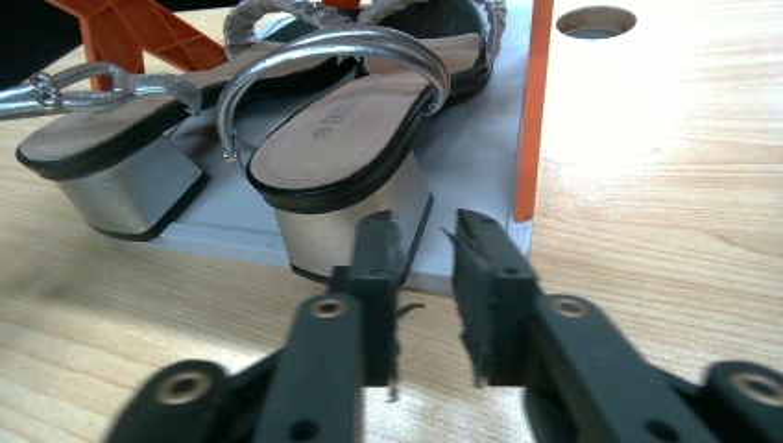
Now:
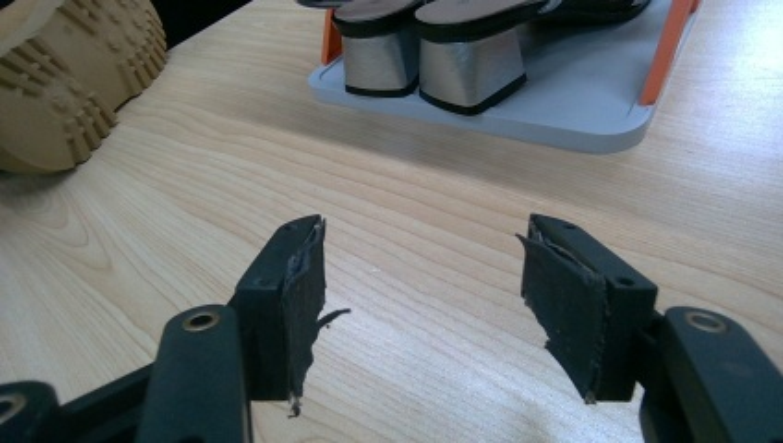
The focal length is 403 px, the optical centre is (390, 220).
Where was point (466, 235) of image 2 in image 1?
out of view
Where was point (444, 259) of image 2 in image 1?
out of view
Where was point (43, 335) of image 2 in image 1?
out of view
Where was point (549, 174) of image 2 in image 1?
[424, 343]
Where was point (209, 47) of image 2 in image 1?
out of view
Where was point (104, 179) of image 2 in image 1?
out of view
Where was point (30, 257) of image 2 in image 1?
out of view
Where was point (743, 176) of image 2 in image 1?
[655, 313]
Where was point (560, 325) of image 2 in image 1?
on the gripper
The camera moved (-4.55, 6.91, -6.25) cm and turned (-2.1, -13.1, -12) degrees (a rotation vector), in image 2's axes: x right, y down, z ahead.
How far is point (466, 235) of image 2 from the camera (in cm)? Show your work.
In image 1: out of view, so can't triangulate
Estimated depth ≈ 19.3 cm
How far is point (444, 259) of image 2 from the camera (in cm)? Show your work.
In image 1: out of view, so can't triangulate
Estimated depth ≈ 18.7 cm
